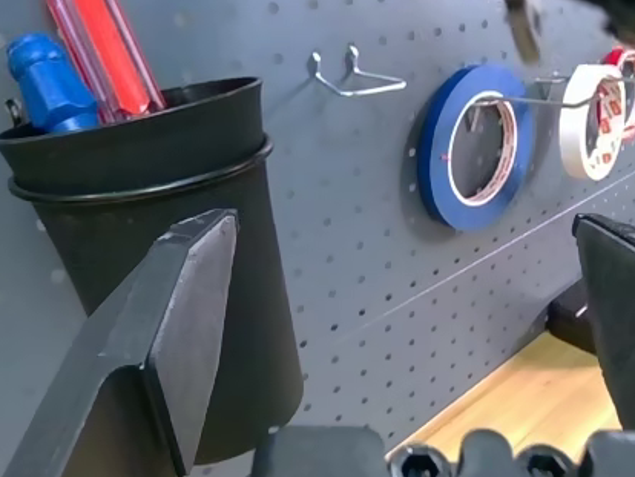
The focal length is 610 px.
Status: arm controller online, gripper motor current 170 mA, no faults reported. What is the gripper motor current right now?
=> 170 mA
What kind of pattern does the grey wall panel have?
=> It is covered in rows of small round holes.
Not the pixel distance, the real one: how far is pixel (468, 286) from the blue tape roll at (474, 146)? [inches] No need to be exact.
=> about 4 inches
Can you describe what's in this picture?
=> A gripper's dark jaws are in front of a grey pegboard that holds a black cup of colorful items, an empty metal hook and some rolls of tape, with a wooden surface below.
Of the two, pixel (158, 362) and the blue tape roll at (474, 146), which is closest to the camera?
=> pixel (158, 362)
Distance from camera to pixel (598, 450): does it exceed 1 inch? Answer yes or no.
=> yes
